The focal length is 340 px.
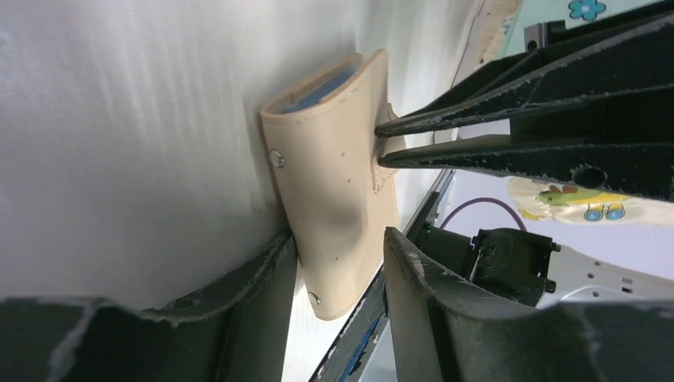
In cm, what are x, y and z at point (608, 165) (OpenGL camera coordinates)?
(9.2, 0.9, -11.8)

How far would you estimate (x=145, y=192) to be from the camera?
8.3cm

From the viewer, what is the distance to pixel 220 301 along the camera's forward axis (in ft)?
0.242

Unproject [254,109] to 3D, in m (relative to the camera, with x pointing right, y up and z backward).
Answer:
(-0.028, 0.027, -0.111)

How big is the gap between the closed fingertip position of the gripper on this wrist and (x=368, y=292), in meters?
0.173

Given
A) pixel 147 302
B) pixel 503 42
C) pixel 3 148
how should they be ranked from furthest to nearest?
1. pixel 503 42
2. pixel 147 302
3. pixel 3 148

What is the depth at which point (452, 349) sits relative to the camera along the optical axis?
0.052m

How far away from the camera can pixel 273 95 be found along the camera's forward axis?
0.384 feet

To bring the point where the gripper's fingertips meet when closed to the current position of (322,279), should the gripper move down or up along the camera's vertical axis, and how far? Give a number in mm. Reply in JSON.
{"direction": "down", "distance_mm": 19}

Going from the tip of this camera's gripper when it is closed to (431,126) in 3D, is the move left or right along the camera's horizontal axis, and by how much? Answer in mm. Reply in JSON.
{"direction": "right", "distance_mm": 39}

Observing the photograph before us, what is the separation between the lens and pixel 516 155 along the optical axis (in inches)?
5.17

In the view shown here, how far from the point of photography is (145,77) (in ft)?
0.249

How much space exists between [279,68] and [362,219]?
0.071 metres

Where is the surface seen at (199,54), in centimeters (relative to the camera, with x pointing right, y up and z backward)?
(-3.6, 3.5, -8.6)

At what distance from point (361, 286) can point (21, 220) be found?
133 mm

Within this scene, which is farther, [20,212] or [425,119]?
[425,119]

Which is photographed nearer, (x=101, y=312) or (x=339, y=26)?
(x=101, y=312)

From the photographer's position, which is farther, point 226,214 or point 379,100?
point 379,100

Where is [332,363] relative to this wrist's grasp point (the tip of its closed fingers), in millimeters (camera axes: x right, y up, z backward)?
(-6, -112, -112)

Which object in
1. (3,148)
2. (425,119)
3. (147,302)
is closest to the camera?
(3,148)

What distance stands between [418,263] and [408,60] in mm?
181

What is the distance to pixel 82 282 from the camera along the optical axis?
2.95 inches

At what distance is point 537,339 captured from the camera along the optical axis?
34 mm

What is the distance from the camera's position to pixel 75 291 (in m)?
0.074

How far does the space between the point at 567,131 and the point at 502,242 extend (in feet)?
0.804

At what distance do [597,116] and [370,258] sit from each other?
0.116m

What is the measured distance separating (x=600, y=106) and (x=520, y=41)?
224mm
